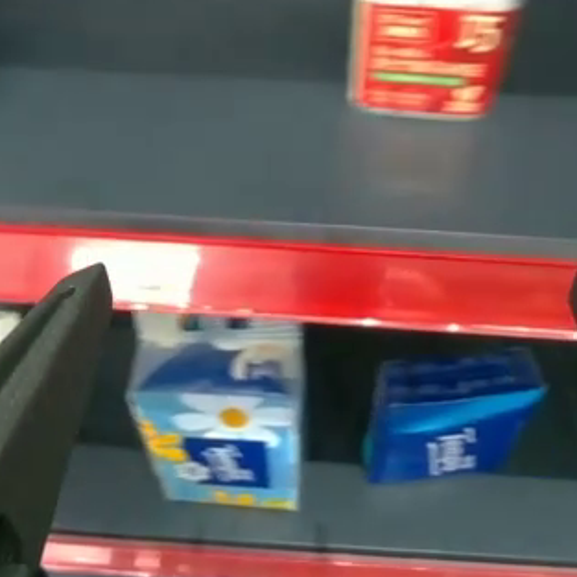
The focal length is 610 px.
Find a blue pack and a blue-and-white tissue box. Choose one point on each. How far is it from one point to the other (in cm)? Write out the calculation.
Blue pack: at (452, 417), depth ≈ 56.7 cm
Blue-and-white tissue box: at (225, 417), depth ≈ 51.3 cm
Gap across the image ≈ 20.6 cm
Depth gap = 56.7 - 51.3 = 5.4 cm
Total distance = √(gap across the image² + depth gap²) = √(20.6² + 5.4²) = 21.3 cm
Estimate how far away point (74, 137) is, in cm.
34.7
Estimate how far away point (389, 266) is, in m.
0.286
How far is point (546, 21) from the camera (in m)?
0.449
